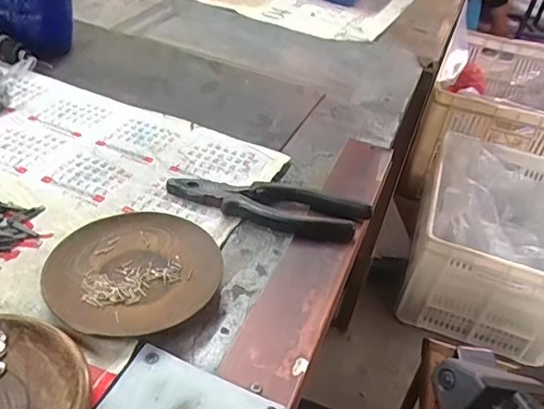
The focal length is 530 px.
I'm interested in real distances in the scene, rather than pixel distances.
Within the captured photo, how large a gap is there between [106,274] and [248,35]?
0.521 metres

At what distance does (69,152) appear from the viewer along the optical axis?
48.6 cm

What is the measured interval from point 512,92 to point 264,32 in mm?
1442

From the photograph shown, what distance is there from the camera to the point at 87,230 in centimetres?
39.5

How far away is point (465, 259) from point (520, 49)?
4.056 ft

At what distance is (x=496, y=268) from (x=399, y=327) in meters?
0.267

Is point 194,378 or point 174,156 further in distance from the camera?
point 174,156

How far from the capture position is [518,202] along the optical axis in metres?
1.337

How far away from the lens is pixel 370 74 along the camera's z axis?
723mm

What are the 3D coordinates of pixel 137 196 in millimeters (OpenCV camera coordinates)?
(-114, -7, 447)

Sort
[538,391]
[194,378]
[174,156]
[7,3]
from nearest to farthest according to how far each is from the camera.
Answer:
[194,378]
[174,156]
[7,3]
[538,391]

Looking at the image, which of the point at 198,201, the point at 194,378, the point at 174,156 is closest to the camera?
the point at 194,378

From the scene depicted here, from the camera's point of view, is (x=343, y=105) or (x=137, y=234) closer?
(x=137, y=234)

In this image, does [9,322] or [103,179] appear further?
[103,179]

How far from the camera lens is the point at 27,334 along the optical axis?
1.033ft

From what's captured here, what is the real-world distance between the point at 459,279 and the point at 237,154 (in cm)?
75.9

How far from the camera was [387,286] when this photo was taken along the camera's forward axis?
123.9 centimetres

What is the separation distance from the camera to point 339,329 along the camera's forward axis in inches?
46.80

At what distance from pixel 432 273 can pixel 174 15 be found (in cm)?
72.6

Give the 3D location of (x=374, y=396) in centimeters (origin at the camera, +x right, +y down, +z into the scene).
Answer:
(20.7, 38.7, 106.7)

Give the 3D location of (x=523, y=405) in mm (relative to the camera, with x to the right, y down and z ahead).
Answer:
(129, 104, 272)

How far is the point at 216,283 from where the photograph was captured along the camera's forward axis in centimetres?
36.2

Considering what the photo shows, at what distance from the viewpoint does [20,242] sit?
1.285ft
